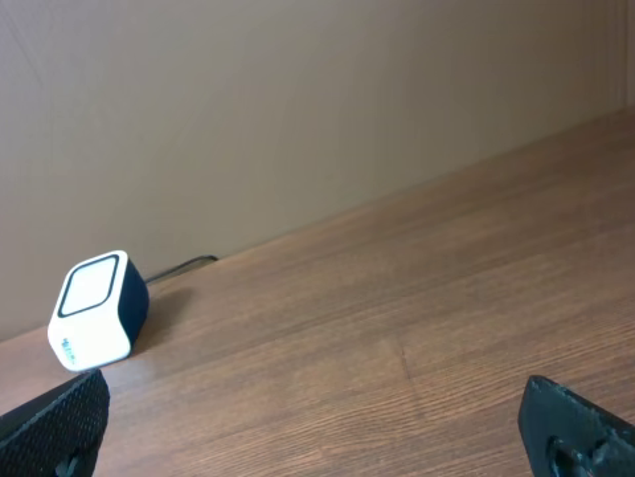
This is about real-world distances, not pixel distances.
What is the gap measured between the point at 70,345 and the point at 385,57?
1.669 ft

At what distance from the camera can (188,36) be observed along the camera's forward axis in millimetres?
507

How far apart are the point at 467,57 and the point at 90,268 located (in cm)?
55.2

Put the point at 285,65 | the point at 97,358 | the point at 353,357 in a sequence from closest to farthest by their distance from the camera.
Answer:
the point at 353,357 < the point at 97,358 < the point at 285,65

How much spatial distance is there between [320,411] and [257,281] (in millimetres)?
240

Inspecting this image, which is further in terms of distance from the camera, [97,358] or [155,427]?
[97,358]

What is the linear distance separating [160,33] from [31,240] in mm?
337

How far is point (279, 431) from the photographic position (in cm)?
32.2

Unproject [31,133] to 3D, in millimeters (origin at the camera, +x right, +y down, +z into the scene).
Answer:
(-360, -132, 531)

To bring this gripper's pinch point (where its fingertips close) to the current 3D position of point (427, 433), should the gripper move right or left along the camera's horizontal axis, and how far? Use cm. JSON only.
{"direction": "right", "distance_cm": 7.3}

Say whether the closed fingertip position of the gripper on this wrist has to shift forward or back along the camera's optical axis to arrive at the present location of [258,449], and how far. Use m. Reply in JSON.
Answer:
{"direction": "forward", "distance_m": 0.217}

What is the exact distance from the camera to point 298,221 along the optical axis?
0.63m

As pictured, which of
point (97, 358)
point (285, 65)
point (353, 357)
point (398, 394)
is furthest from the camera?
point (285, 65)

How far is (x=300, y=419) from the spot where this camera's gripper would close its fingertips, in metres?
0.25

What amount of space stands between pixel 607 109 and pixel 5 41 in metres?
0.79

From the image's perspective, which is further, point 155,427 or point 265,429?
point 155,427

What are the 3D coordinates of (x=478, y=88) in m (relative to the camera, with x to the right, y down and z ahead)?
(0.217, -0.203, 0.577)

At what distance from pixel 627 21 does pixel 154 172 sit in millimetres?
660

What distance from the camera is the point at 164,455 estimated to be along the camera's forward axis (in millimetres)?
339

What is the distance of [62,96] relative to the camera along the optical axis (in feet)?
1.70

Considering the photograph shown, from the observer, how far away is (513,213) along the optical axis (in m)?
0.47

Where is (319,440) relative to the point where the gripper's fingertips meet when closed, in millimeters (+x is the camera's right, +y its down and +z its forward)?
(2, 108, 208)

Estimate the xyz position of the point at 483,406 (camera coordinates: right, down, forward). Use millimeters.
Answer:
(110, 110, 283)

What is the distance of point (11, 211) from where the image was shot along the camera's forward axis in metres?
0.57

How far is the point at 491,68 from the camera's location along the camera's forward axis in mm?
568

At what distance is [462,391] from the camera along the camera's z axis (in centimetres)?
29.8

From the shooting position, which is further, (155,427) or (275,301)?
(275,301)
